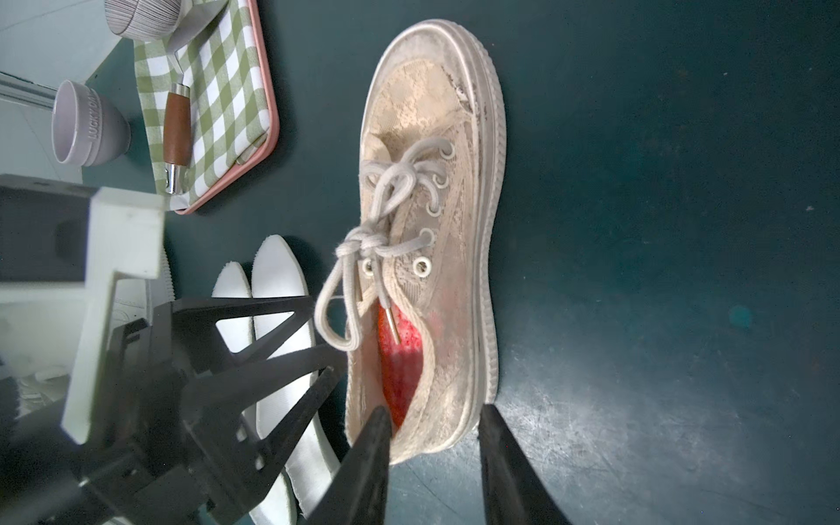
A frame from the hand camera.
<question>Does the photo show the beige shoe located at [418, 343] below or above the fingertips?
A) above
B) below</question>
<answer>A)</answer>
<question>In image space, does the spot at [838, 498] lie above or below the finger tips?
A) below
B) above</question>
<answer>A)</answer>
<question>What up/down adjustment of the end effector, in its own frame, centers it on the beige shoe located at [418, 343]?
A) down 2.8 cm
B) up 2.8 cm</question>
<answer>A)</answer>
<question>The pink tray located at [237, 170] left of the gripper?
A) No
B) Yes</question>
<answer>B)</answer>
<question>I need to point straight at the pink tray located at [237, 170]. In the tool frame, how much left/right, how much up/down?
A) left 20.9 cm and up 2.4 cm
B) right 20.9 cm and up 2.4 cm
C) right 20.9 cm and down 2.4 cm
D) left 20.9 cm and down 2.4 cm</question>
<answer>A)</answer>
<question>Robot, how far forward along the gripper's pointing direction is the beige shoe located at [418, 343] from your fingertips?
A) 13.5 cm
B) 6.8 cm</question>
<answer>B)</answer>
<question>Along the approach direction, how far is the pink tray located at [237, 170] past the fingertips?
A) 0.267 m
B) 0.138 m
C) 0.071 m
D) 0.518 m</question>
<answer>A)</answer>
